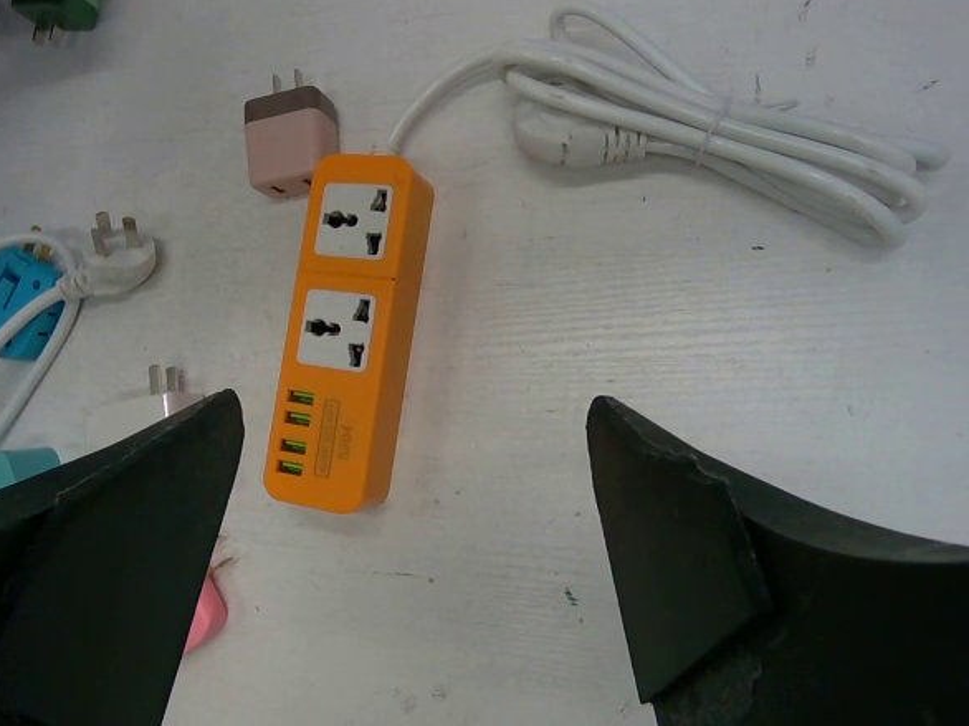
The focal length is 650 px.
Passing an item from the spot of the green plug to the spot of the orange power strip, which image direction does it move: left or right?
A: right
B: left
A
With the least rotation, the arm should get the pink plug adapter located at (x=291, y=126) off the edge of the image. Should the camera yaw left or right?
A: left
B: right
B
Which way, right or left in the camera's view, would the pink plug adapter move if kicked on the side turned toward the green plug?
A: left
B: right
B
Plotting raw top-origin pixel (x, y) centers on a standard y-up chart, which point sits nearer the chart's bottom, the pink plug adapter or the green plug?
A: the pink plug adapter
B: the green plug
B
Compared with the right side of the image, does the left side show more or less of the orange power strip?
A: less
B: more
B
